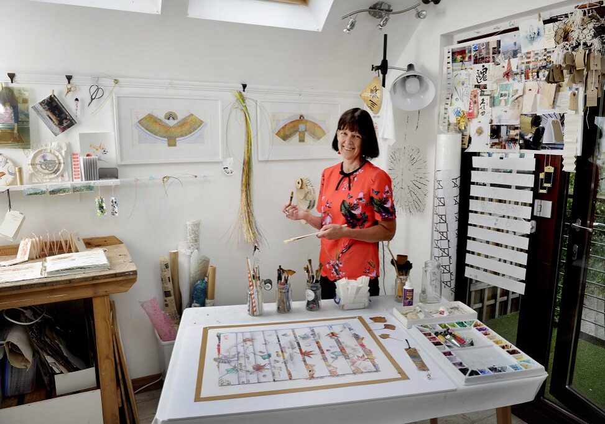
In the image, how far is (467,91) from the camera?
2.65 m

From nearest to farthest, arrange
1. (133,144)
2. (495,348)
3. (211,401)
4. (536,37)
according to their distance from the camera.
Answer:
1. (211,401)
2. (495,348)
3. (536,37)
4. (133,144)

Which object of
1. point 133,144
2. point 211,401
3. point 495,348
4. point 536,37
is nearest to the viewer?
point 211,401

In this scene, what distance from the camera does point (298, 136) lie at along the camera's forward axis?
3.15 metres

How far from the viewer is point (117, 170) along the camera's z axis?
8.63 feet

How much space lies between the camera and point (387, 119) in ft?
9.32

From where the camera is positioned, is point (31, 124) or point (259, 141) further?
point (259, 141)

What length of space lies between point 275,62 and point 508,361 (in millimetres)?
2246

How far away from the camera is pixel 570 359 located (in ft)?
7.72

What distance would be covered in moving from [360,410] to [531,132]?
180cm

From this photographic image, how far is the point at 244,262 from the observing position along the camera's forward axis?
3143 millimetres

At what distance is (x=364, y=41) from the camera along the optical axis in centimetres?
296

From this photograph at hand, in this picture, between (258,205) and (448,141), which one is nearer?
(448,141)

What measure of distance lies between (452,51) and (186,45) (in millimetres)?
1645

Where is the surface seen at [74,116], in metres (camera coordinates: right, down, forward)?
(-1.35, -0.57, 2.55)

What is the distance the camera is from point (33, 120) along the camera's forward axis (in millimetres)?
2455

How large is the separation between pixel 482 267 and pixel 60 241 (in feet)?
8.43

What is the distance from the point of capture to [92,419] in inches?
90.3

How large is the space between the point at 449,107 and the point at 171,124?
1.79m

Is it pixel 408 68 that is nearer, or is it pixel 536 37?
pixel 536 37

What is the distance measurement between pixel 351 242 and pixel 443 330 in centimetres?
69

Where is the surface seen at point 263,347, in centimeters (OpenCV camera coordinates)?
(-14, 51, 161)

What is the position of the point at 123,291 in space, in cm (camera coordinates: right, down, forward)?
(-92, 41, 221)
